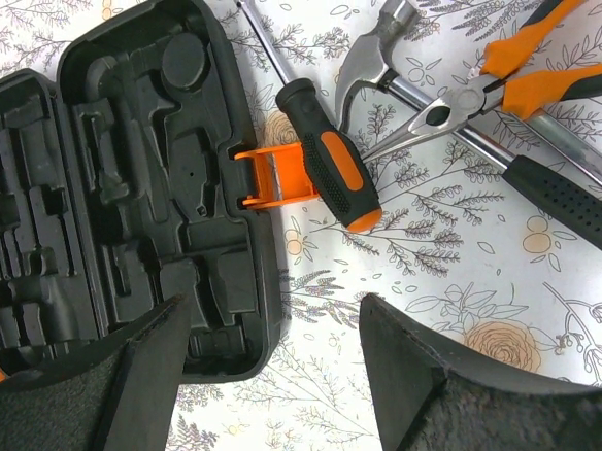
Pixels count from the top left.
[request] Suppose a straight sweep across the picture passes the hammer located at (375, 53) and then the orange latch located at (277, 175). Does it end on the right or left side?
[reply] left
[request] Suppose you tipped the photo onto its side so its top edge faced right. Which of the screwdriver located at (329, 170) or the hammer located at (375, 53) would sit nearer the left edge?
[reply] the screwdriver
[request] If the hammer located at (375, 53) were knocked directly away from the orange latch located at (277, 175), would it slide toward the right or left edge of the picture?
[reply] right
